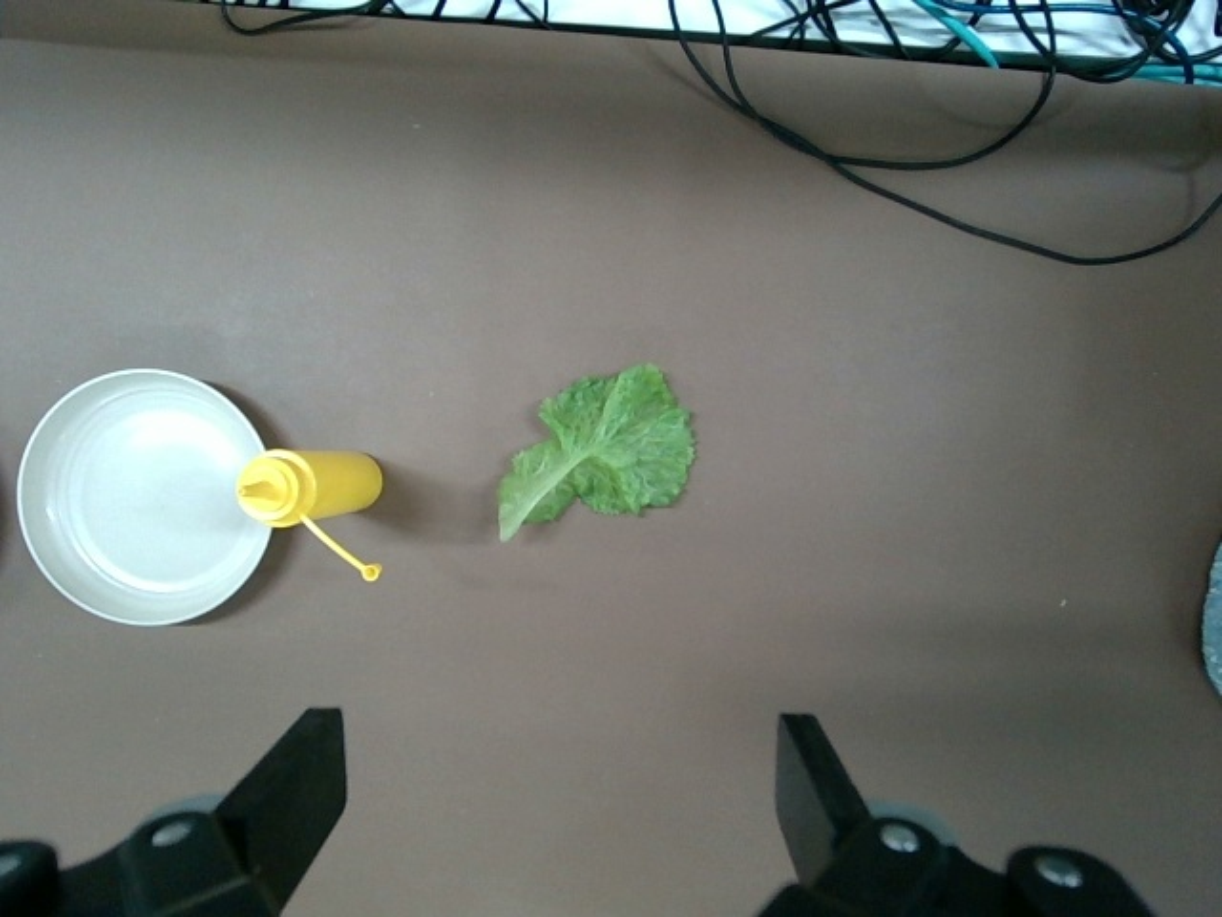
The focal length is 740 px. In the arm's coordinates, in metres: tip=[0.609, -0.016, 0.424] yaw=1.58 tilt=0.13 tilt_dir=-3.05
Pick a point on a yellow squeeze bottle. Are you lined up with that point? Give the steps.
Yellow squeeze bottle: at (287, 488)
Where the gripper would land: (603, 542)
Error right in the picture ≈ -0.185 m
Error up in the picture ≈ 0.049 m
Picture right, in the arm's axes = (cos(yaw), sin(yaw)) = (cos(1.58), sin(1.58)) = (-0.009, 1.000)
Picture up, in the arm's axes = (-sin(yaw), cos(yaw)) = (-1.000, -0.009)
Move = error right · picture right + error up · picture up = -0.185 · (-0.009, 1.000) + 0.049 · (-1.000, -0.009) = (-0.047, -0.185) m
Goal = tip + move = (0.609, -0.016) + (-0.047, -0.185) = (0.562, -0.201) m
Length of the move = √((-0.047)² + (-0.185)²) = 0.191 m
Lined up (within 0.02 m)? 0.191 ≥ 0.02, so no
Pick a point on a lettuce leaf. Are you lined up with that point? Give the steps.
Lettuce leaf: at (617, 453)
Where the gripper would land: (603, 542)
Error right in the picture ≈ 0.012 m
Error up in the picture ≈ 0.070 m
Picture right, in the arm's axes = (cos(yaw), sin(yaw)) = (cos(1.58), sin(1.58)) = (-0.009, 1.000)
Picture up, in the arm's axes = (-sin(yaw), cos(yaw)) = (-1.000, -0.009)
Move = error right · picture right + error up · picture up = 0.012 · (-0.009, 1.000) + 0.070 · (-1.000, -0.009) = (-0.070, 0.011) m
Goal = tip + move = (0.609, -0.016) + (-0.070, 0.011) = (0.539, -0.005) m
Length of the move = √((-0.070)² + 0.011²) = 0.071 m
Lined up (within 0.02 m)? 0.071 ≥ 0.02, so no
